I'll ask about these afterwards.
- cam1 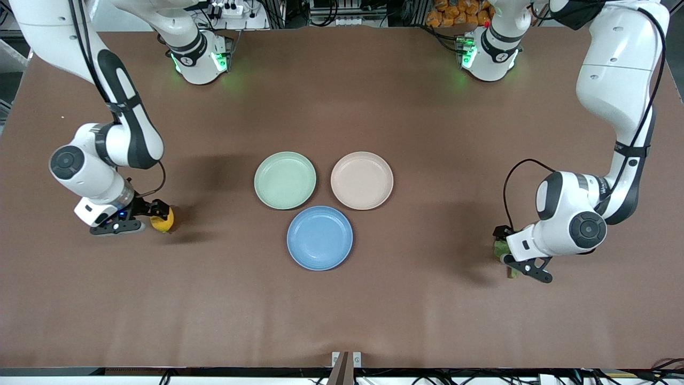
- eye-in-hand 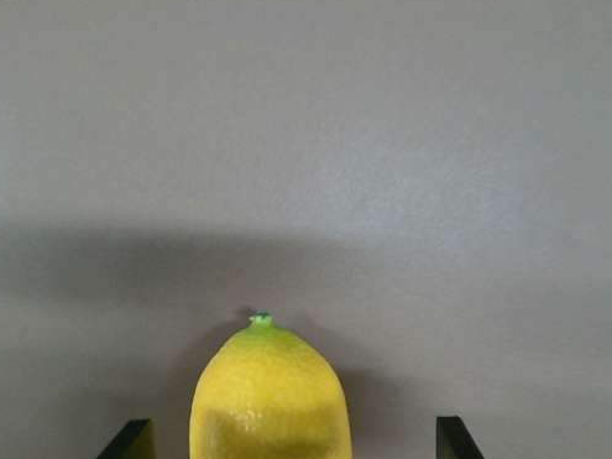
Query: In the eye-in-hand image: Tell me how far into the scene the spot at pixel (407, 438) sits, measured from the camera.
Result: 20.4 cm or so.
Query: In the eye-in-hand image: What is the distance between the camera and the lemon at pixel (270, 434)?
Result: The camera is 15.1 cm from the lemon at pixel (270, 434).
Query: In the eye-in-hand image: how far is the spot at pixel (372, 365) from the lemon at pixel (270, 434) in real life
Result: I get 6.7 cm.
